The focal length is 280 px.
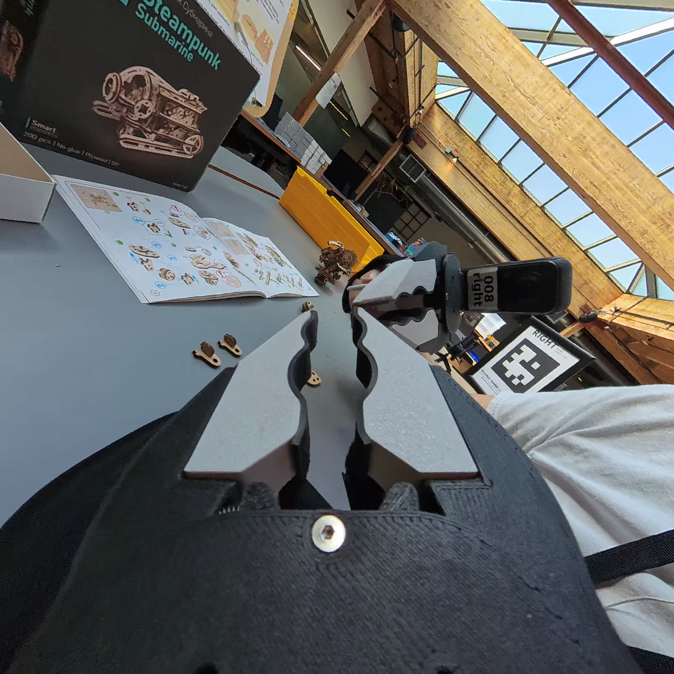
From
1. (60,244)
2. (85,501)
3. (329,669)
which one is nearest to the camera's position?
(329,669)

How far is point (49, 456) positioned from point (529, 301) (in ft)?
1.02

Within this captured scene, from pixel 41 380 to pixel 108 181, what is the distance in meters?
0.24

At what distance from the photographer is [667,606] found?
7.08 inches

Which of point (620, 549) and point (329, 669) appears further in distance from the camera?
point (620, 549)

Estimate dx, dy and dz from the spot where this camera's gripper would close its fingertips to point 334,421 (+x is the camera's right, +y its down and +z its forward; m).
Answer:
(-0.002, 0.097, 0.124)

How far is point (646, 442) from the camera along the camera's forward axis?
10.33 inches

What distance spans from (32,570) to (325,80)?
17.987 feet

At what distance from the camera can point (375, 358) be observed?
0.10 metres

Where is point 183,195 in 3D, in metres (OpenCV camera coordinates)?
(-0.206, -0.189, 0.379)

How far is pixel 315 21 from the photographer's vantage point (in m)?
4.75

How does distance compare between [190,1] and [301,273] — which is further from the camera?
[301,273]

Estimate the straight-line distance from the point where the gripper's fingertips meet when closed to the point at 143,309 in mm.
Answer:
147

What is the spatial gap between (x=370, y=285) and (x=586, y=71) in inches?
261.48

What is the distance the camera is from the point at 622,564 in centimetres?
20.0

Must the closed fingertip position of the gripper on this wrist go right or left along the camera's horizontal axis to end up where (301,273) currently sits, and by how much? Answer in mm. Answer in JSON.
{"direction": "left", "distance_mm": 63}

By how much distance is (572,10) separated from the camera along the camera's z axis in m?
3.25

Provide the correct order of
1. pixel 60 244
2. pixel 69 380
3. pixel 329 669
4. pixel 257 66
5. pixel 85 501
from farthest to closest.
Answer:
pixel 257 66 > pixel 60 244 > pixel 69 380 > pixel 85 501 > pixel 329 669

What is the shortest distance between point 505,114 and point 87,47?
504.5 cm

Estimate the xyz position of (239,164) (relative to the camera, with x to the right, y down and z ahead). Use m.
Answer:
(-0.259, -0.460, 0.753)

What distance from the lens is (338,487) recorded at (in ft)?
0.72

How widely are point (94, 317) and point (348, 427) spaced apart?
0.721ft

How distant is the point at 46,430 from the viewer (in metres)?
0.12

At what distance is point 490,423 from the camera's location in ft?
0.25

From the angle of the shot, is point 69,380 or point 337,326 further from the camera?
point 337,326

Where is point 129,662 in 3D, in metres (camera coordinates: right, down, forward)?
(-0.028, 0.044, 0.038)

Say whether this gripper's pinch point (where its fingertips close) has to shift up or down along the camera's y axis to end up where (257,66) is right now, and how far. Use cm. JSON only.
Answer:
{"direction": "up", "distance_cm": 45.6}
